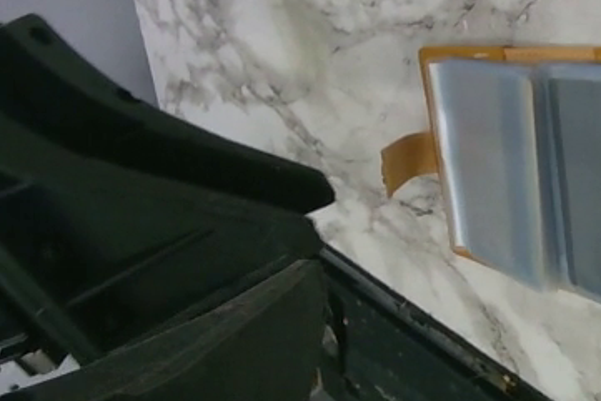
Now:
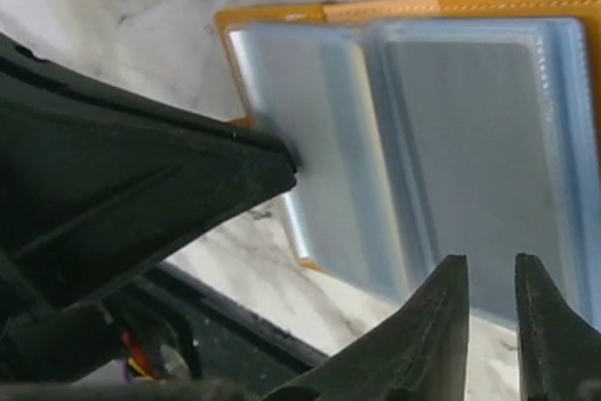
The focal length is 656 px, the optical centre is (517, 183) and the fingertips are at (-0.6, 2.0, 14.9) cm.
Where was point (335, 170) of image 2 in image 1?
[496, 177]
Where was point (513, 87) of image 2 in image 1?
out of view
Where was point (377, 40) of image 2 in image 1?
[543, 77]
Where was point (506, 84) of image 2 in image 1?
out of view
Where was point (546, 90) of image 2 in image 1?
out of view
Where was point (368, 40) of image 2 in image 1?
[537, 76]
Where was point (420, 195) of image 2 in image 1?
[563, 200]
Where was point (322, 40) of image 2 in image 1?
[501, 74]
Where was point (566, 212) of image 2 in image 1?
out of view
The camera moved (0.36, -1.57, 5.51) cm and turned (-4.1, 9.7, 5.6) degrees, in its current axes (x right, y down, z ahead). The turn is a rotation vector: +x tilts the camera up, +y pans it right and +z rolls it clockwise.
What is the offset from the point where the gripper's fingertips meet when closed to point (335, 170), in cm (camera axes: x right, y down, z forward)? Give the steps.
In image 1: (496, 177)
Lens distortion: small
Without the rotation = (496, 177) rotated by (4.1, -9.7, -5.6) degrees = (380, 137)
Parallax in x = 380 − 335 = 45 px
Pixels from centre = 380 − 517 = -137 px
Depth = (focal length × move right − pixels from centre × move ahead) / parallax = (656 × 0.36 − (-137) × 5.51) / 45 = (236.16 − (-754.87)) / 45 = 991.03 / 45 = 22.0 cm
Right of the camera = (x − centre x) × depth / focal length = (335 − 517) × 22.0 / 656 = -6.1 cm
Down from the camera = (y − centre y) × depth / focal length = (170 − 183) × 22.0 / 656 = -0.4 cm
Offset = (right, down, depth) − fingertips = (-6.1, -0.4, 22.0) − (-0.6, 2.0, 14.9) = (-5.5, -2.4, 7.1) cm
Would closing now pinch that exact spot? no
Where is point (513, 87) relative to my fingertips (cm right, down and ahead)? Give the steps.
In image 1: out of view, so can't triangulate
Depth ≈ 16.1 cm
Right of the camera = (x − centre x) × depth / focal length = (513 − 517) × 16.1 / 656 = -0.1 cm
Down from the camera = (y − centre y) × depth / focal length = (87 − 183) × 16.1 / 656 = -2.4 cm
Offset = (right, down, depth) − fingertips = (-0.1, -2.4, 16.1) − (-0.6, 2.0, 14.9) = (0.5, -4.4, 1.2) cm
Would closing now pinch that exact spot? no
